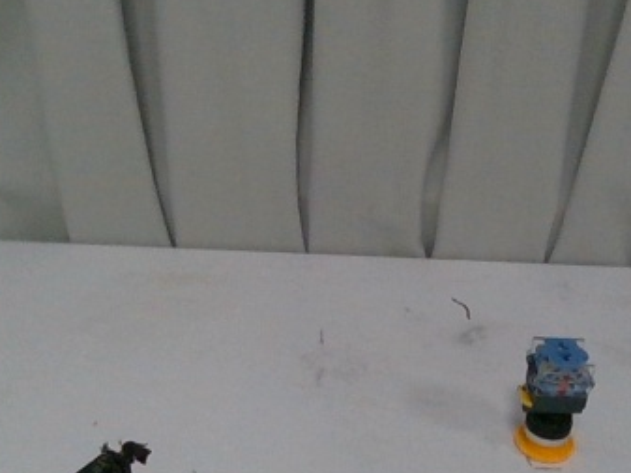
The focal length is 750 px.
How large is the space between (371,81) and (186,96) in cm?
15.0

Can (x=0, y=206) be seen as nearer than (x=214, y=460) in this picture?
No

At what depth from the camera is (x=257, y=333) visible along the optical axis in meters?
0.585

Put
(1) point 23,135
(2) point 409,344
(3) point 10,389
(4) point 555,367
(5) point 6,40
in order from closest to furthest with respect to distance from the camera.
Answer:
(4) point 555,367 → (3) point 10,389 → (2) point 409,344 → (5) point 6,40 → (1) point 23,135

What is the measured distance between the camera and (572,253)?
2.237 ft

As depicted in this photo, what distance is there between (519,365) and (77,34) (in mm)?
420

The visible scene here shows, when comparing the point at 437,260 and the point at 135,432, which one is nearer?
the point at 135,432

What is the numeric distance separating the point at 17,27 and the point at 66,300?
0.219 m

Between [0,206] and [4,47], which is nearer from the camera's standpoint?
[4,47]

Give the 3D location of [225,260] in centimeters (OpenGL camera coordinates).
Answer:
(-8.1, -2.3, -69.2)

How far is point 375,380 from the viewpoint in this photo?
53.3 cm

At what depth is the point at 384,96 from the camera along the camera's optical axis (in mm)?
609

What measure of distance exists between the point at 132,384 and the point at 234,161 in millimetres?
217

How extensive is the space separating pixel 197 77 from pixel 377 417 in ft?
1.000

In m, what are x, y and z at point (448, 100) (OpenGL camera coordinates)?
(0.108, 0.110, -0.610)

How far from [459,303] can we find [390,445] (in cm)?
19.1

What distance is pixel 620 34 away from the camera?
21.94 inches

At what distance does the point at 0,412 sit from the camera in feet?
1.648

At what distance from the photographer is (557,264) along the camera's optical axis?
691 mm

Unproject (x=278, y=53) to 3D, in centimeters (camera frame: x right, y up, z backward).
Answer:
(-2.8, 14.1, -59.5)

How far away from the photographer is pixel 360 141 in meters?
0.631

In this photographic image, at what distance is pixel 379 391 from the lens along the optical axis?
521mm

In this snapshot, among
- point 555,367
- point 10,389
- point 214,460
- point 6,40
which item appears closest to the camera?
point 555,367
